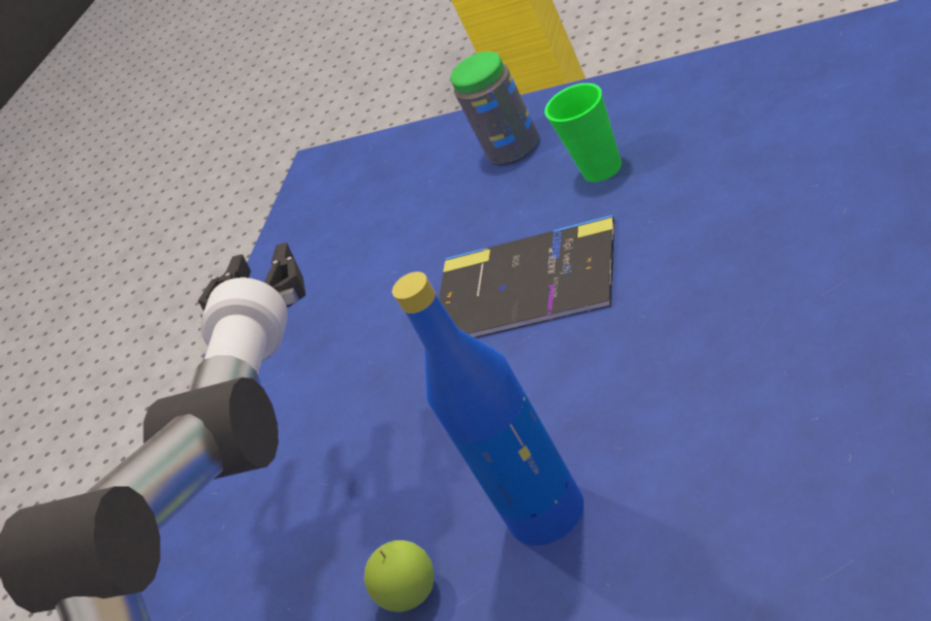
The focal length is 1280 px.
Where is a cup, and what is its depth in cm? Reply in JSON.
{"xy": [585, 130], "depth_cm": 148.6}
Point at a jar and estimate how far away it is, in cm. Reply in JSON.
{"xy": [494, 108], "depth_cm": 159.0}
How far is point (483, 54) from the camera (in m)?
1.61
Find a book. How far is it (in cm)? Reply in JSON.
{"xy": [530, 278], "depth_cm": 144.8}
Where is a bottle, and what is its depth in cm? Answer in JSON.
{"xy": [492, 422], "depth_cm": 107.4}
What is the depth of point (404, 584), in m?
1.15
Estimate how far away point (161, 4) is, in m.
5.18
